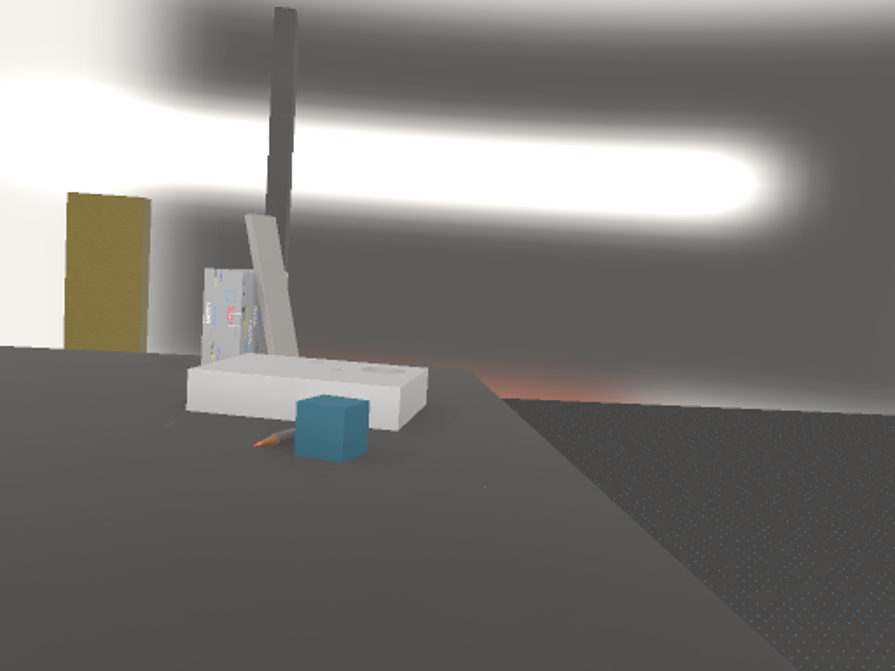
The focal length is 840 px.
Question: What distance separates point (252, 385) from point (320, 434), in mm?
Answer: ~148 mm.

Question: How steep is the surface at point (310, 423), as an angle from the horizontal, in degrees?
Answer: ~90 degrees.

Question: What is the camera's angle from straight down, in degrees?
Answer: ~85 degrees.

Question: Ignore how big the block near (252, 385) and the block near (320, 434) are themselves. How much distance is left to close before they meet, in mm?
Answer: ~73 mm.

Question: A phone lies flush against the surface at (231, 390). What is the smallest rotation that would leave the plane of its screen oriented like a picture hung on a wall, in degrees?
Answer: ~0 degrees.

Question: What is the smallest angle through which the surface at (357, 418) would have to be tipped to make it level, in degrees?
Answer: ~90 degrees.

